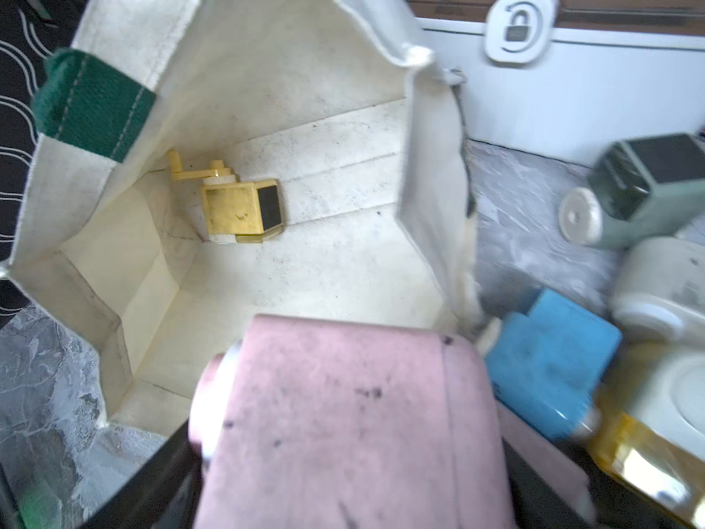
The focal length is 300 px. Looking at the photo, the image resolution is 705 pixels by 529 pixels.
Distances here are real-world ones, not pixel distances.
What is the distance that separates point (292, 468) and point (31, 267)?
0.178 meters

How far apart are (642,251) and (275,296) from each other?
1.039 ft

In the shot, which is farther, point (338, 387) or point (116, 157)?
point (116, 157)

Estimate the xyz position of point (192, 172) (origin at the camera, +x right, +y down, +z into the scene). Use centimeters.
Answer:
(-16.4, -8.7, 29.2)

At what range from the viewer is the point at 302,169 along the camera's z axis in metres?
0.321

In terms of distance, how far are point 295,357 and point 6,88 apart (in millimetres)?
544

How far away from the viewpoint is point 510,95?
318 mm

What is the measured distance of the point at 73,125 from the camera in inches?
4.74

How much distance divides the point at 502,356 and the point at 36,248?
0.913 feet

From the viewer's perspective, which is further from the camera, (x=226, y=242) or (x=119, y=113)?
(x=226, y=242)

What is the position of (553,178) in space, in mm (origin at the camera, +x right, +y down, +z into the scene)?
(222, -89, 341)

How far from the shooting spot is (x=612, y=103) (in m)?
0.275

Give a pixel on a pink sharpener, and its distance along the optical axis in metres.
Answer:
(349, 426), 0.062 metres

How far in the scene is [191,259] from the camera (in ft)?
1.092

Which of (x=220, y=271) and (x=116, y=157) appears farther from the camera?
(x=220, y=271)

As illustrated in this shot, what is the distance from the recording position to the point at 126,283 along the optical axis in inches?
8.62

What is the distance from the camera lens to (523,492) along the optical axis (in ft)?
0.213

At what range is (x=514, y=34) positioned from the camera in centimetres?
26.6
